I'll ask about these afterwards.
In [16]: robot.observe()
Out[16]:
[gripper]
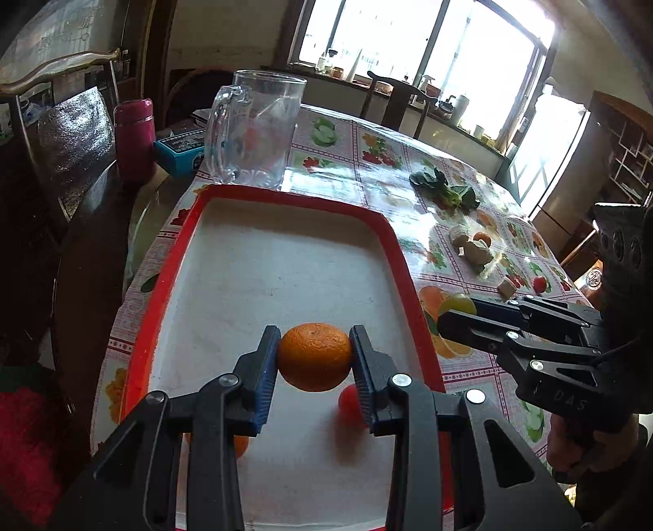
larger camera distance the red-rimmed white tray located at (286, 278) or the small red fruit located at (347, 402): the red-rimmed white tray
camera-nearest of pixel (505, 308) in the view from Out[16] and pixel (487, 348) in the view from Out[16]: pixel (487, 348) in the view from Out[16]
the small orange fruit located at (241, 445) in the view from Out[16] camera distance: 109 millimetres
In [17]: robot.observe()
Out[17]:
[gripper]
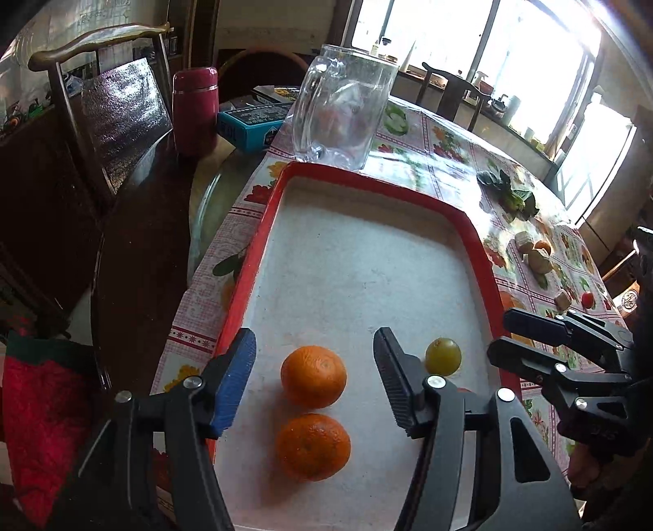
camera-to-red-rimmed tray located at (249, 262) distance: 150 millimetres
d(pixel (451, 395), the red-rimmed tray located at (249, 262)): 128 millimetres
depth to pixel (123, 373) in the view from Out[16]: 130 millimetres
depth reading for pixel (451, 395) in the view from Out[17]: 65 millimetres
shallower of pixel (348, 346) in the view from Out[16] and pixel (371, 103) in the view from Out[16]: pixel (348, 346) in the view from Out[16]
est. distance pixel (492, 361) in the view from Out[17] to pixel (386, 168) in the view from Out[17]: 290 millimetres
